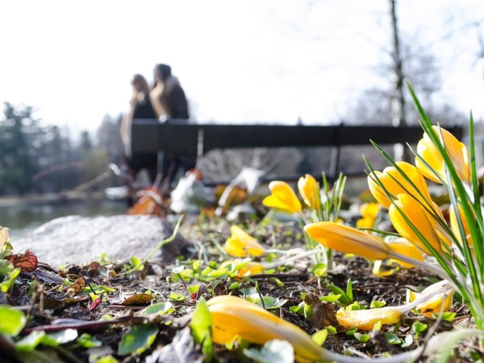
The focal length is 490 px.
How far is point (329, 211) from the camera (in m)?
0.464
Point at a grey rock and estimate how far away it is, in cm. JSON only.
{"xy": [103, 240], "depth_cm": 59.2}
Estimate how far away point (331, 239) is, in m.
0.267
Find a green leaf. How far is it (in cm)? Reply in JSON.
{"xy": [273, 354], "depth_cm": 21.8}
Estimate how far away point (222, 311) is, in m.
0.226
